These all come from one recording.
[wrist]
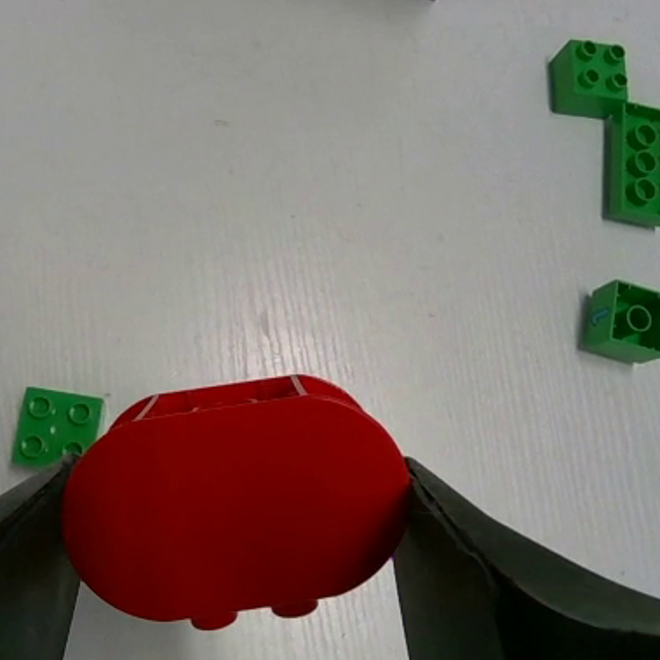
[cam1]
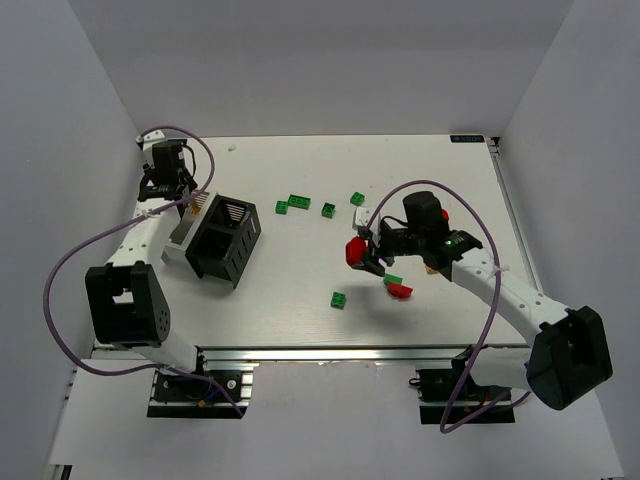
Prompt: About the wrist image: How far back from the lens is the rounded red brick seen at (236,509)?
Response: The rounded red brick seen at (236,509) sits about 0.122 metres away.

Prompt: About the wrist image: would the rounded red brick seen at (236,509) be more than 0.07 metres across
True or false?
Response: false

